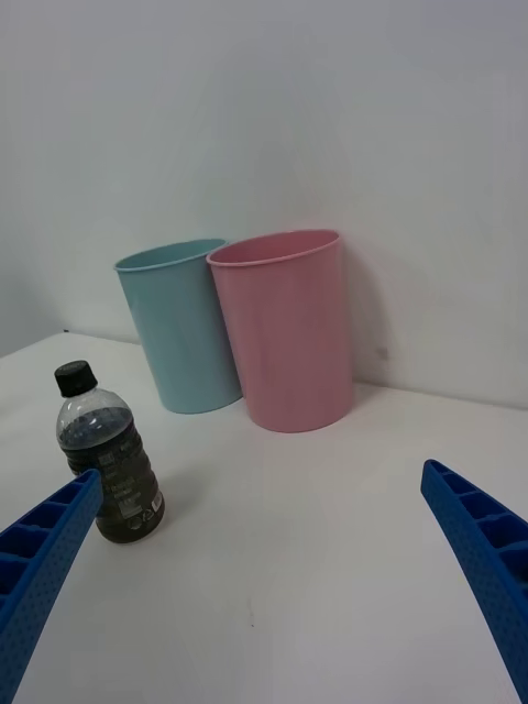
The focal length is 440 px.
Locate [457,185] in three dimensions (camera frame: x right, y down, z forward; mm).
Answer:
(212, -183, 460)

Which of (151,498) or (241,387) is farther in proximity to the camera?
(241,387)

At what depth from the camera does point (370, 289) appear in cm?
57.4

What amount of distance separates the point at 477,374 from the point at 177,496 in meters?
0.393

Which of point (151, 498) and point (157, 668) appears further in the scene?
point (151, 498)

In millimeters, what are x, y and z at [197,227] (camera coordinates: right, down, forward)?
(-101, -209, 706)

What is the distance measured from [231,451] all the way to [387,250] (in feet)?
1.044

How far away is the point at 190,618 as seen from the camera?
346 millimetres

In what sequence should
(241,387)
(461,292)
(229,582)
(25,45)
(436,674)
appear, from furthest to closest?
(25,45)
(241,387)
(461,292)
(229,582)
(436,674)

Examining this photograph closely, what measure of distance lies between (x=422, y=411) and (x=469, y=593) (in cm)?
25.4

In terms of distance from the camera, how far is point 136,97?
0.660 metres

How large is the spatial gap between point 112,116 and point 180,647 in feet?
2.461

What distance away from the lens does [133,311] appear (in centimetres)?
60.8

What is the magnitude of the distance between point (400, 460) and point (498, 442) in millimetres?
109

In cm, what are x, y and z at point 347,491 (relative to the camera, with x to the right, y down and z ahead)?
(9.1, 14.0, 44.7)

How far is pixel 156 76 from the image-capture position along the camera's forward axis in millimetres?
621

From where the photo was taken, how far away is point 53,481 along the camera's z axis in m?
0.551

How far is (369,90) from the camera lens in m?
0.469

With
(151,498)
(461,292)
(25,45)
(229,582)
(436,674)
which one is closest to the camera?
(436,674)

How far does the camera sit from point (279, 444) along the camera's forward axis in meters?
0.539

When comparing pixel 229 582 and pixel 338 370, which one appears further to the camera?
pixel 338 370

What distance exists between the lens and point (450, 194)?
46.8 centimetres

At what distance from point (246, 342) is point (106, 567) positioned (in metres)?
0.280
